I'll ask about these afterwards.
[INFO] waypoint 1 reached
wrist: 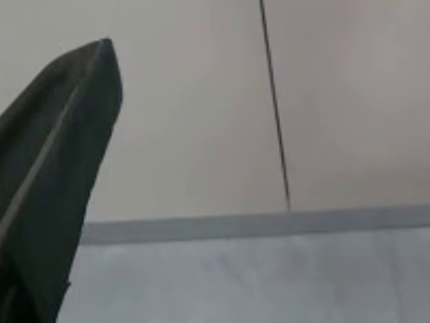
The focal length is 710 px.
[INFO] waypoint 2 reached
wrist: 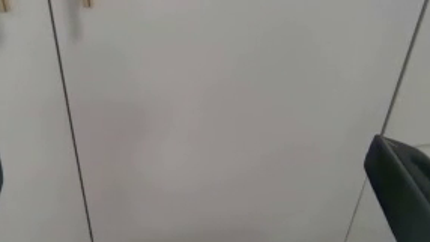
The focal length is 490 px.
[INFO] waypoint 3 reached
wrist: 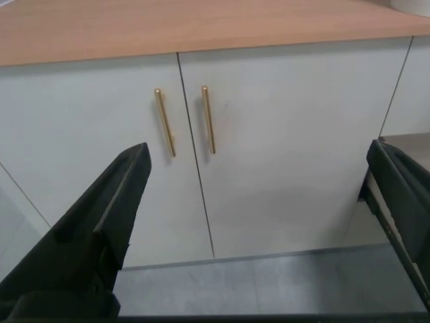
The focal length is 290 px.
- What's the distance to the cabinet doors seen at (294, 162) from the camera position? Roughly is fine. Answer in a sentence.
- Relative to the camera, the cabinet doors seen at (294, 162) sits at a depth of 0.64 metres.
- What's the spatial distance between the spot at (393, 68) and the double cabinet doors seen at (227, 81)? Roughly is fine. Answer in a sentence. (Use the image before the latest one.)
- The actual distance between the spot at (393, 68) and the double cabinet doors seen at (227, 81) is close to 0.20 metres.
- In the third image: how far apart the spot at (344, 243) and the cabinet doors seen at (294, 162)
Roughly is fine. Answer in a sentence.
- Between the spot at (344, 243) and the cabinet doors seen at (294, 162), the distance is 0.42 metres.
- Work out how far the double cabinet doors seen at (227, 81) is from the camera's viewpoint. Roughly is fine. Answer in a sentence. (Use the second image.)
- The double cabinet doors seen at (227, 81) appears at a camera distance of 0.58 metres.
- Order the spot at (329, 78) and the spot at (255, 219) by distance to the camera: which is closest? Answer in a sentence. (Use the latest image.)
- Between the spot at (329, 78) and the spot at (255, 219), the one more in the foreground is the spot at (329, 78).
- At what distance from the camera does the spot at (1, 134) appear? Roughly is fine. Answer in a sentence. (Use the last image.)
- In camera coordinates, the spot at (1, 134) has a depth of 0.57 metres.
